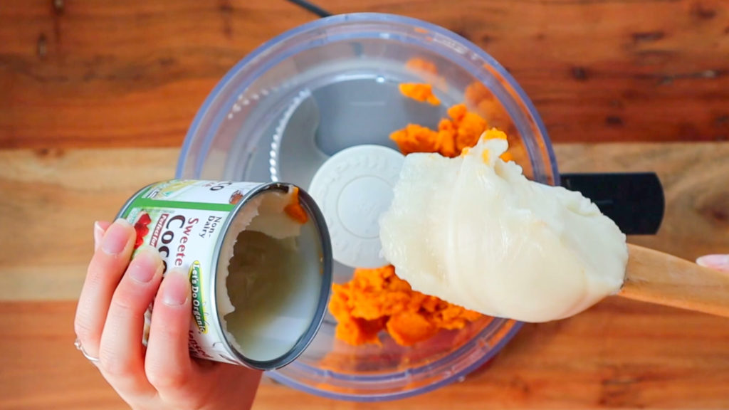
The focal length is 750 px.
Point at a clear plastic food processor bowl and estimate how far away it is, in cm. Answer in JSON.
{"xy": [345, 113], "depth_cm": 40.6}
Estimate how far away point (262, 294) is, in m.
0.28
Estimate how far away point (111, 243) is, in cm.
26.1
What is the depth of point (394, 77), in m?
0.41
